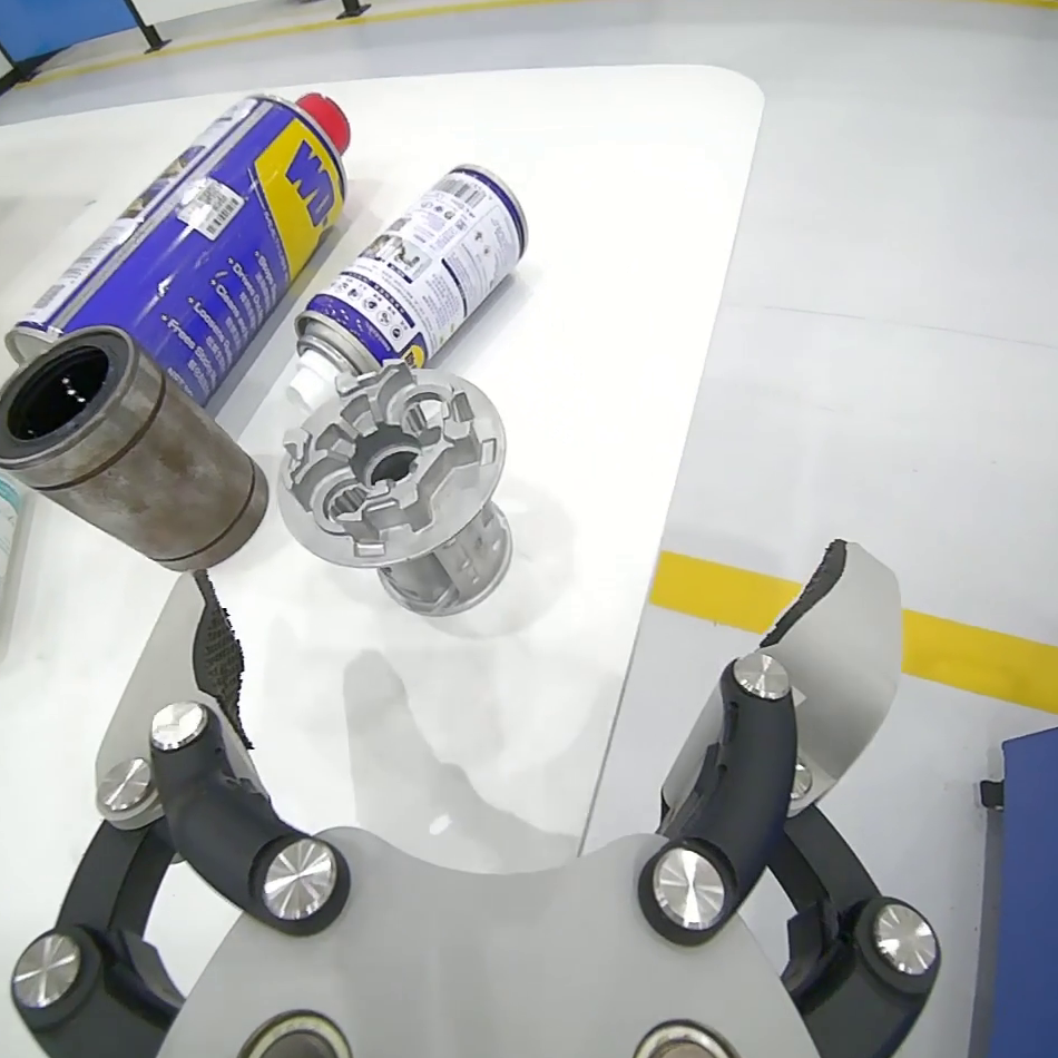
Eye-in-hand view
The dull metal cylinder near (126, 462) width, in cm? 5.1 cm.
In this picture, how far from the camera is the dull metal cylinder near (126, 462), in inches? 6.0 in.
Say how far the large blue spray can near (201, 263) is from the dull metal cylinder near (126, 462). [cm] 9.8 cm.
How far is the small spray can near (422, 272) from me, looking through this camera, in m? 0.190 m.
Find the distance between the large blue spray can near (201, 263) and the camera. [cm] 20.4 cm.
